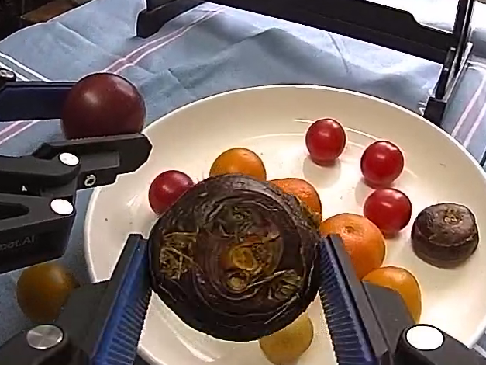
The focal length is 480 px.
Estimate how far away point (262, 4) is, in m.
0.513
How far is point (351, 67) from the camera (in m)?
0.471
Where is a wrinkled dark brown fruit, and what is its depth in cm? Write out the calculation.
Location: (234, 258)
Opposite edges: (179, 197), (296, 319)
Apparent size = sqrt((296 - 179)^2 + (319 - 197)^2) = 169 px
Actual size: about 4.2 cm
Distance = focal length * actual size / apparent size = 480 * 4.2 / 169 = 11.9 cm
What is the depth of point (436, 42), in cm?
41.9
